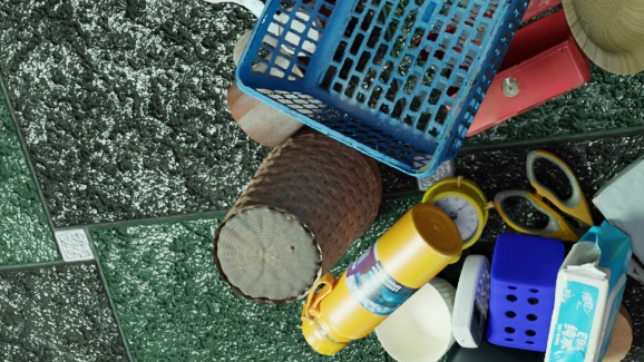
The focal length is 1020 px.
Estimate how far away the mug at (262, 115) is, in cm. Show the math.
Edge pixels: (237, 40), (292, 135)
Physical size parallel to the image plane ≈ 12.5 cm
Size in the image = √((292 − 237)² + (135 − 40)²) = 110 px
Distance = focal length × physical size ÷ size in the image = 1020 × 12.5 ÷ 110 = 115.9 cm
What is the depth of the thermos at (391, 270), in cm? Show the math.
Edge pixels: (304, 339), (449, 217)
Physical size parallel to the image plane ≈ 22.4 cm
Size in the image = √((449 − 304)² + (339 − 217)²) = 189 px
Distance = focal length × physical size ÷ size in the image = 1020 × 22.4 ÷ 189 = 120.9 cm
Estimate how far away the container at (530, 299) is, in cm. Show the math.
Edge pixels: (533, 235), (510, 347)
Physical size parallel to the image plane ≈ 13.6 cm
Size in the image = √((533 − 510)² + (347 − 235)²) = 114 px
Distance = focal length × physical size ÷ size in the image = 1020 × 13.6 ÷ 114 = 121.7 cm
